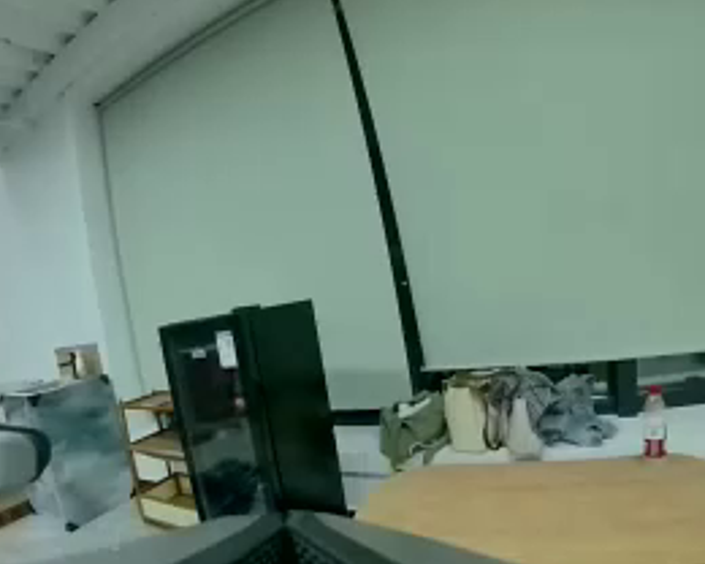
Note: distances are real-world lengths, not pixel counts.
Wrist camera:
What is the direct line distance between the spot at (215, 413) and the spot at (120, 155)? 1.98 m
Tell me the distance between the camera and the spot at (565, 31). 1.37 m
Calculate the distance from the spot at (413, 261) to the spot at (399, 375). 0.48 m
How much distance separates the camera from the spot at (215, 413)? 1.15 m
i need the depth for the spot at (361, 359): 1.78 m
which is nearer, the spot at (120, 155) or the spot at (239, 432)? the spot at (239, 432)
